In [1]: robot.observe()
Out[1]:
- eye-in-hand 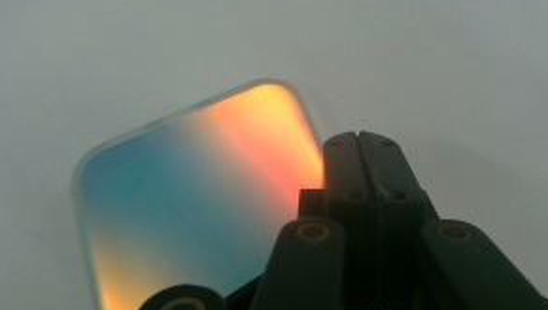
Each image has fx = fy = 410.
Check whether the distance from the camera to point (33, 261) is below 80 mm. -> No.
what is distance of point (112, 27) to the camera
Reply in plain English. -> 150 mm.
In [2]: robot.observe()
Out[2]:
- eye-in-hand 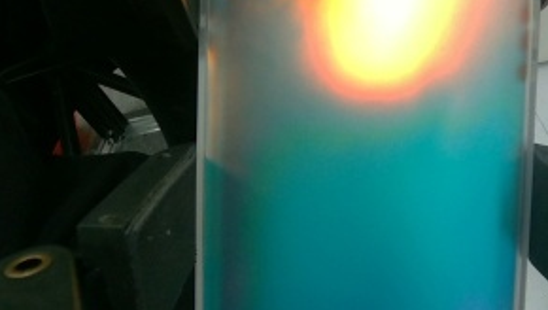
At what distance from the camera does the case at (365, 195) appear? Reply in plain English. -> I'd say 76 mm.
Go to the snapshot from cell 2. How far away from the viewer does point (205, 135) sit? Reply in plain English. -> About 81 mm.
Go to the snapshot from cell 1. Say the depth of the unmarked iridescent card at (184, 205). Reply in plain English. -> 129 mm or so.
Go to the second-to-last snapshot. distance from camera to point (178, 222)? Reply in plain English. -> The camera is 128 mm from point (178, 222).
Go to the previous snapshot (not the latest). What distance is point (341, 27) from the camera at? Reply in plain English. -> Roughly 136 mm.
